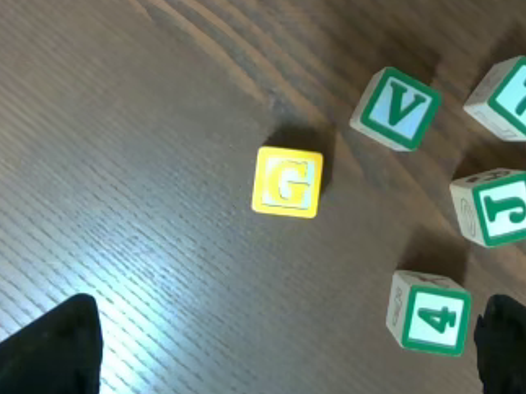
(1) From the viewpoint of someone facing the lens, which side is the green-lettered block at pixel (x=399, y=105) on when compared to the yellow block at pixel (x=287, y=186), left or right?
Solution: Left
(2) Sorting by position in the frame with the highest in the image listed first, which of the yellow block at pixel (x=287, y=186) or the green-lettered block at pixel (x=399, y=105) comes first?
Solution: The green-lettered block
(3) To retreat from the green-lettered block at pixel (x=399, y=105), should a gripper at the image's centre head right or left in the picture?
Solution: Left
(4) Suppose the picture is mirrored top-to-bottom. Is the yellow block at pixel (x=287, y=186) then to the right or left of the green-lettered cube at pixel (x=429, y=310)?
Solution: Left
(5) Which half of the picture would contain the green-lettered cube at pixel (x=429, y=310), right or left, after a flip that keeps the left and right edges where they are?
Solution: Right
